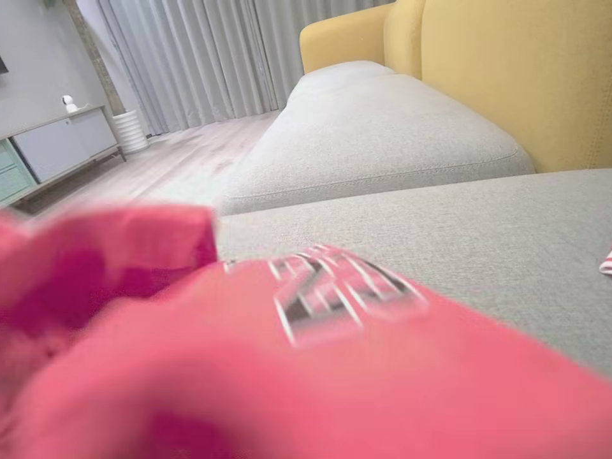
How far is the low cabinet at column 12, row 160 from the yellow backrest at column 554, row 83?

Estimated: 2.581 metres.

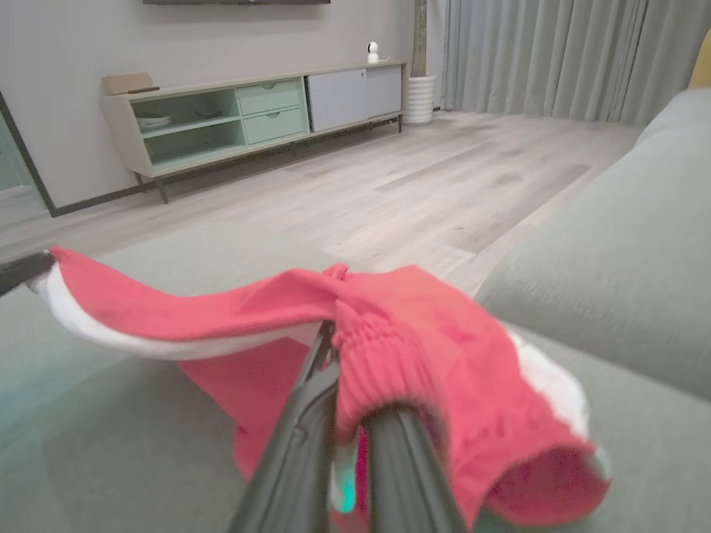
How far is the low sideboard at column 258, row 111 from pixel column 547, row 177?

Estimated: 1.561 metres.

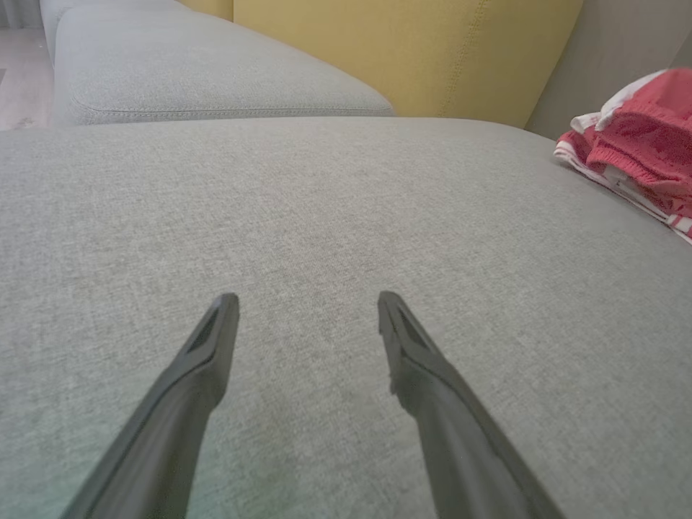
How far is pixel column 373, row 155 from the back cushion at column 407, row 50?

Estimated: 0.529 metres.

